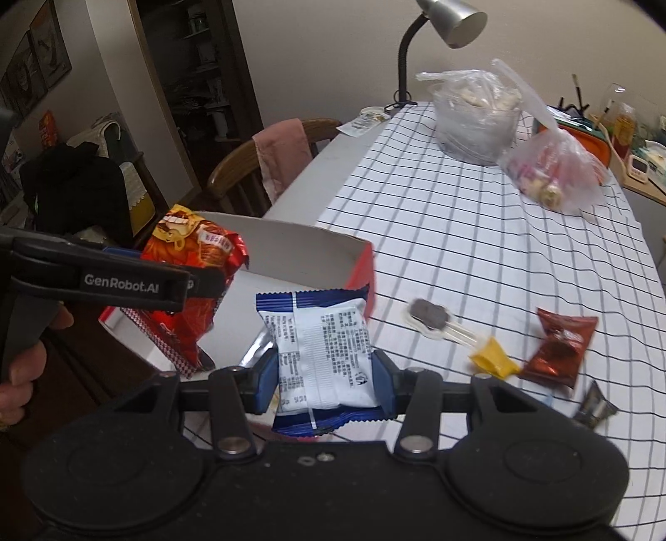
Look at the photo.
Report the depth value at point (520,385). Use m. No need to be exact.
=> 0.30 m from the camera.
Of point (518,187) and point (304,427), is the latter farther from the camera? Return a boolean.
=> False
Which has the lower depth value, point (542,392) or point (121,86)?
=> Point (542,392) is nearer the lens.
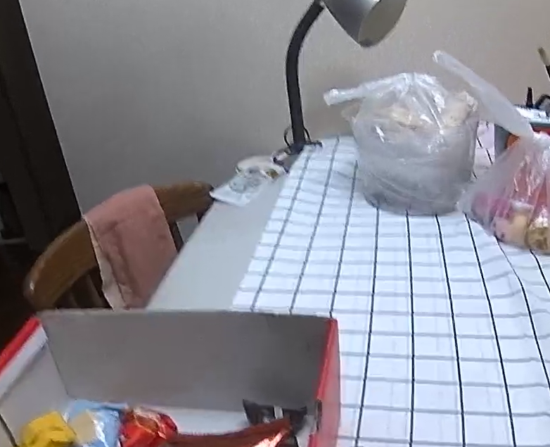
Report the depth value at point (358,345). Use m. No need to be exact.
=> 0.53 m from the camera.
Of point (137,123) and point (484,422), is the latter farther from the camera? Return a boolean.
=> False
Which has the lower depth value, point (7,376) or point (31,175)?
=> Point (7,376) is nearer the lens.
